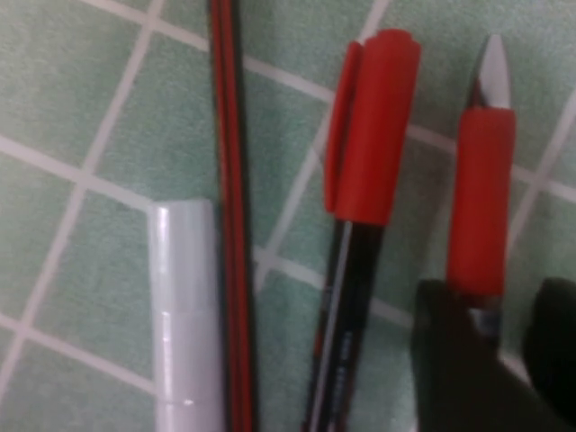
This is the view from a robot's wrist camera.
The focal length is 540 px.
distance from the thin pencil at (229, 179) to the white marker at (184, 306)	0.03 m
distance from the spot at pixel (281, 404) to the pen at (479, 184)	0.07 m
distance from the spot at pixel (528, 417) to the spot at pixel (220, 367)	0.08 m
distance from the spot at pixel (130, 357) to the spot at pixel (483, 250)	0.09 m
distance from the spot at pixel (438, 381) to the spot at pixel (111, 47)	0.11 m
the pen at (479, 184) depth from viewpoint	0.11 m
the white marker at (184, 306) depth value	0.12 m
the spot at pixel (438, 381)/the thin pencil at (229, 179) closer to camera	The spot at pixel (438, 381)
